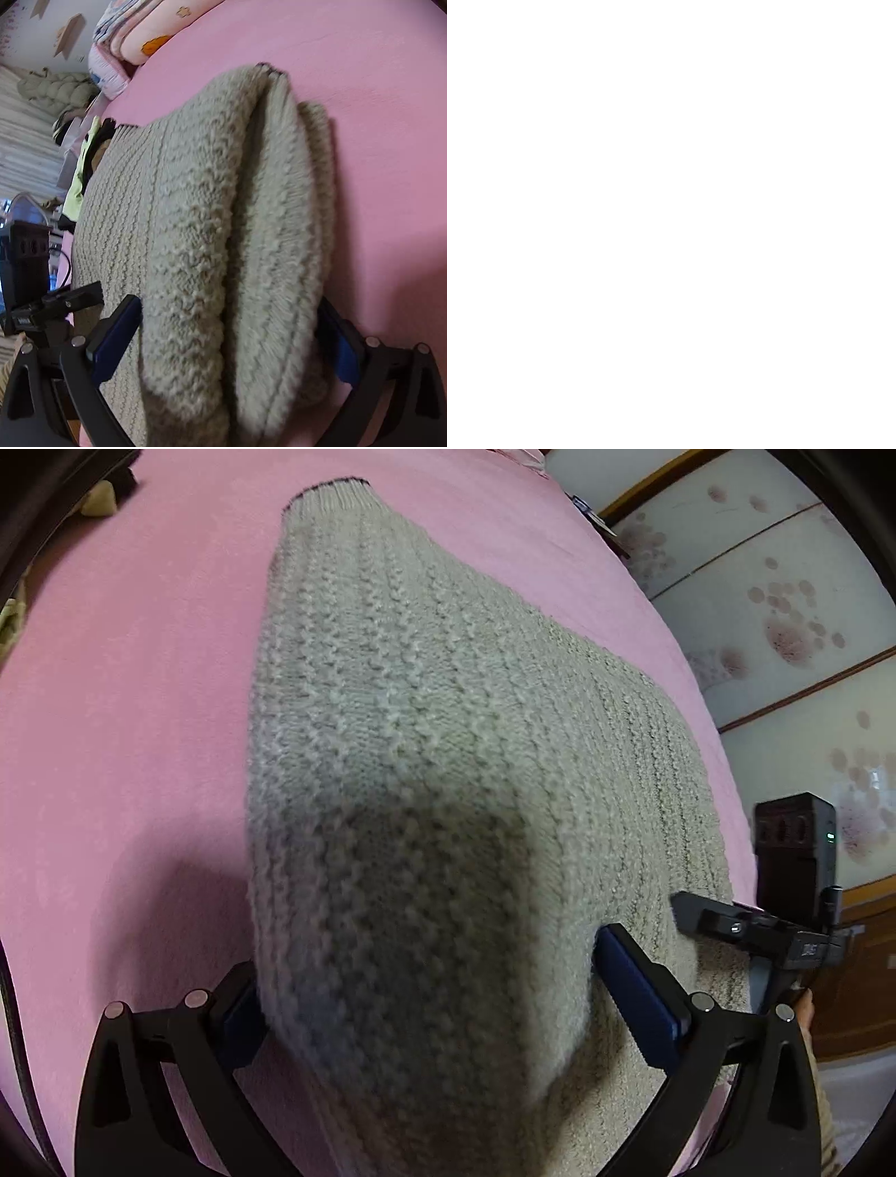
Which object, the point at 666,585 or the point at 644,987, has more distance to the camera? The point at 666,585
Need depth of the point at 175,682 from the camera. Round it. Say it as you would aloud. Eight centimetres
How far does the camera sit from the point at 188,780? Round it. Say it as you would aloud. Eight centimetres
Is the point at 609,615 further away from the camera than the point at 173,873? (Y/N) Y
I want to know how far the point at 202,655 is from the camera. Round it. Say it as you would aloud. Nine centimetres
